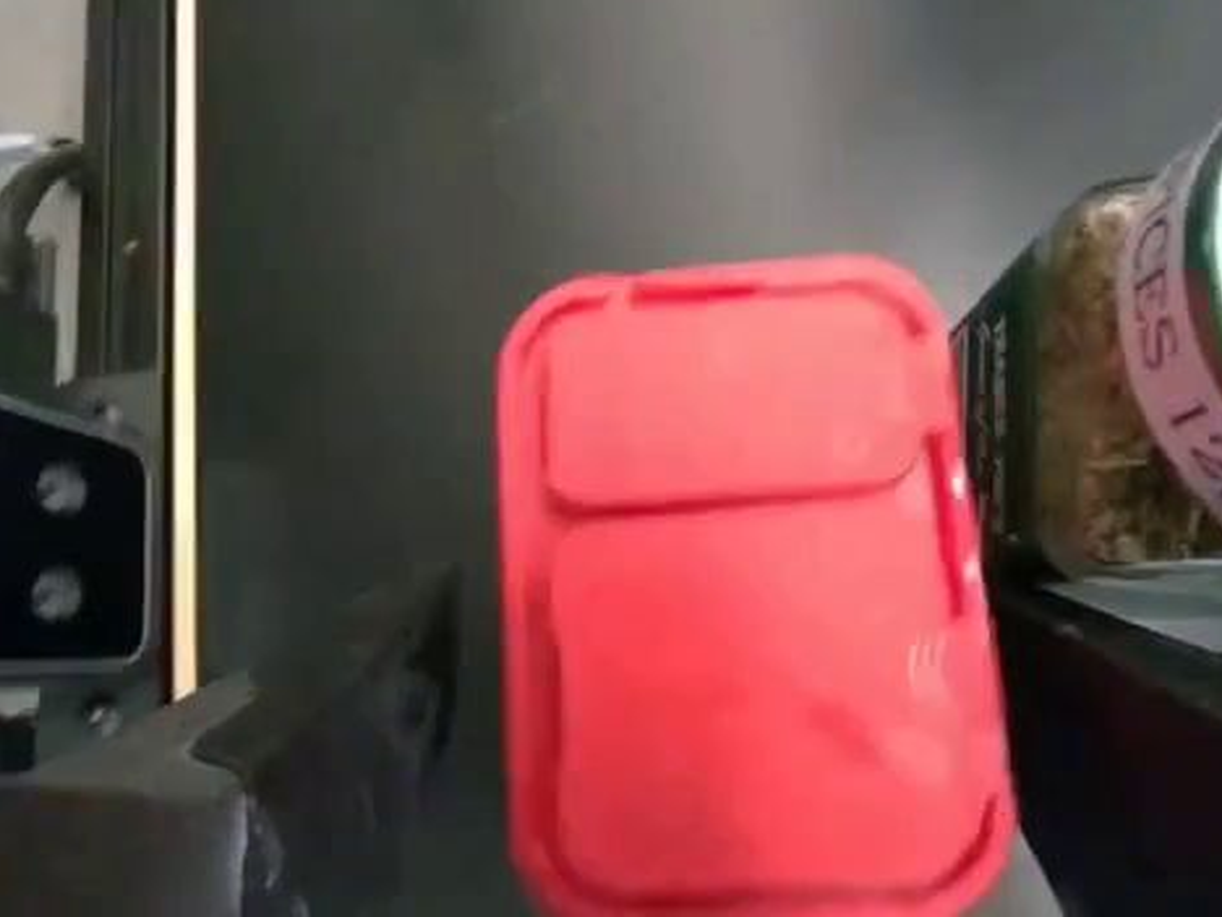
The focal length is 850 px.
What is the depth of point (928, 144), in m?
0.182
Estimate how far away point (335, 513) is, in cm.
17.3
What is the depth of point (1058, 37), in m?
0.185
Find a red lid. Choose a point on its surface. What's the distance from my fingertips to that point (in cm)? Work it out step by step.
Where the fingertips would meet: pixel (715, 599), depth ≈ 10.9 cm
Red lid: pixel (761, 745), depth ≈ 7.7 cm
Ahead = object depth - fingertip depth = 7.7 - 10.9 = -3.2 cm
Right of the fingertips ≈ 0.1 cm
Down from the fingertips ≈ 0.8 cm
Distance = √(ahead² + right² + down²) = √((-3.2)² + 0.1² + 0.8²) = 3.3 cm
